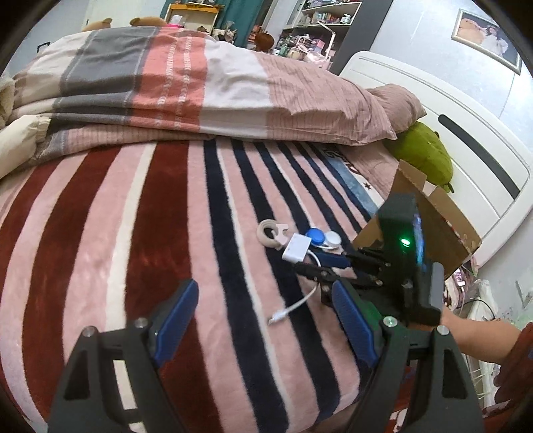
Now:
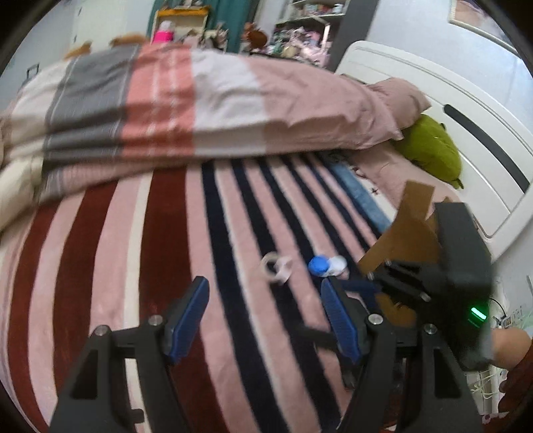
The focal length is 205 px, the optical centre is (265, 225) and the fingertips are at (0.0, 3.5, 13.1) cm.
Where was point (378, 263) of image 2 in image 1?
[370, 242]
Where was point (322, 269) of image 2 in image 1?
[318, 241]
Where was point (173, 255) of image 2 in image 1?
[171, 211]
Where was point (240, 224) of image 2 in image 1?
[239, 193]
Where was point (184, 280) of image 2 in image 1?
[179, 235]
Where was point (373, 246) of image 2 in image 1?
[366, 227]
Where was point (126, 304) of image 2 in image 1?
[115, 254]
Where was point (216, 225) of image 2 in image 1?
[215, 191]
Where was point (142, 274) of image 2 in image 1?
[136, 227]
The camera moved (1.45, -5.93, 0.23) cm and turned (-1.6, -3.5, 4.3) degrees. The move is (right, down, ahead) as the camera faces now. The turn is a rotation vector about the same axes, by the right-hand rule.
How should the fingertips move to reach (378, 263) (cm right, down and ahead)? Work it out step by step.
Same point in image 1: (370, 242)
Lens distortion: too large to triangulate
Depth ≈ 28.9 cm
Right of the camera ≈ 18.1 cm
Down from the camera ≈ 6.0 cm
Offset = (right, down, depth) - fingertips = (18.1, 6.0, 28.9) - (0.0, 3.5, 13.1) = (18.1, 2.5, 15.8) cm
Between the fingers? no
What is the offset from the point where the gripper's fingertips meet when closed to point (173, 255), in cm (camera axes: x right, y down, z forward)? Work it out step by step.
Same point in image 1: (171, 211)
Lens distortion: too large to triangulate
Depth ≈ 26.5 cm
Right of the camera ≈ -12.9 cm
Down from the camera ≈ 4.2 cm
Offset = (right, down, depth) - fingertips = (-12.9, 4.2, 26.5) - (0.0, 3.5, 13.1) = (-12.9, 0.7, 13.4) cm
Between the fingers? no
